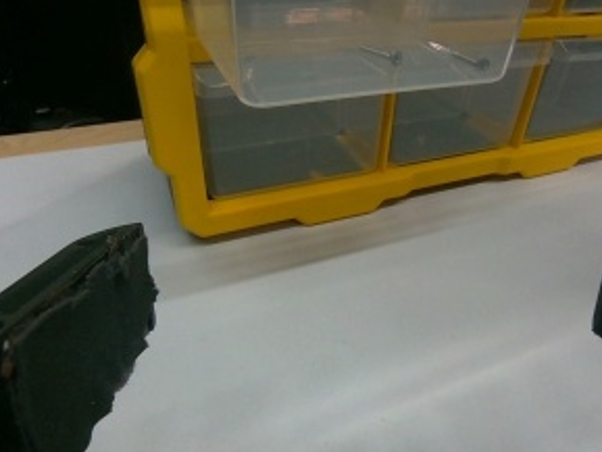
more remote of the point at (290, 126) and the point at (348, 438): the point at (290, 126)
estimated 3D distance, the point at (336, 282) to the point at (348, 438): 0.092 m
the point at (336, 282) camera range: 0.255 m
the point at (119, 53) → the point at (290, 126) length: 1.564 m
